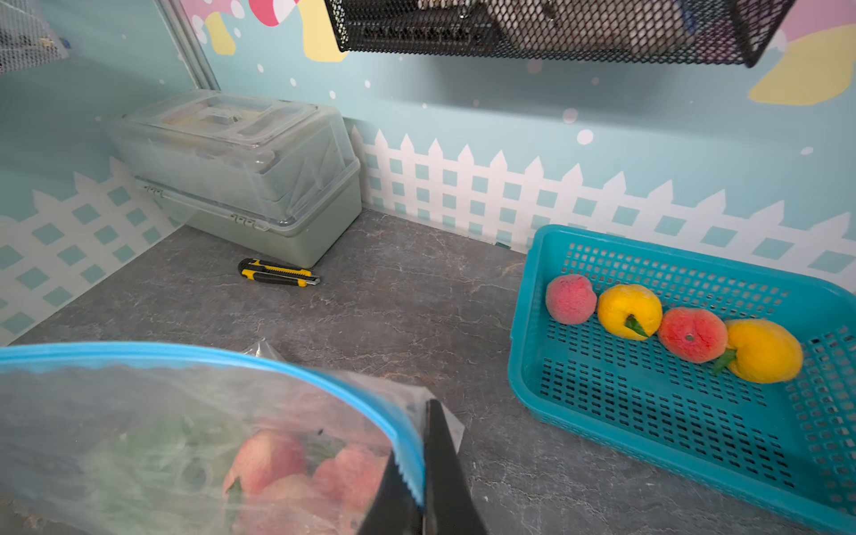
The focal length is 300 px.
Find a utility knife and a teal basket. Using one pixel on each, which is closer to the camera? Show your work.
Utility knife: at (278, 271), depth ≈ 54.2 cm
Teal basket: at (523, 362), depth ≈ 32.9 cm
Depths: 32.9 < 54.2
Closer: teal basket
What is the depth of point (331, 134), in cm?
51.4
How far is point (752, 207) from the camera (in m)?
0.407
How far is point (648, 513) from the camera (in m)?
0.307
